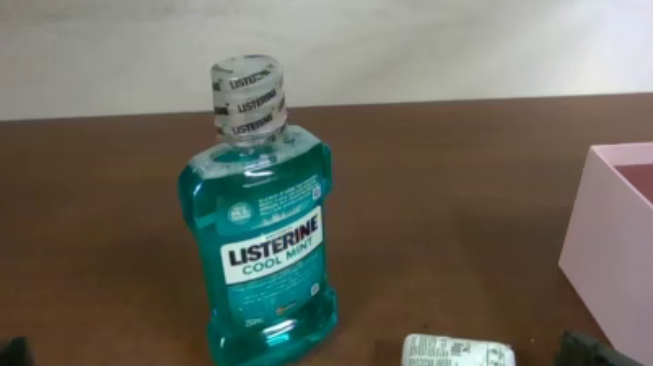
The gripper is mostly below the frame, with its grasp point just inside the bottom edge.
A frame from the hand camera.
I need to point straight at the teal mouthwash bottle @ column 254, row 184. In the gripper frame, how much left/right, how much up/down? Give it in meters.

0.019 m left; 0.036 m down.

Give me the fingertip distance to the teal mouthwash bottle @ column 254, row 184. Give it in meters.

0.146 m.

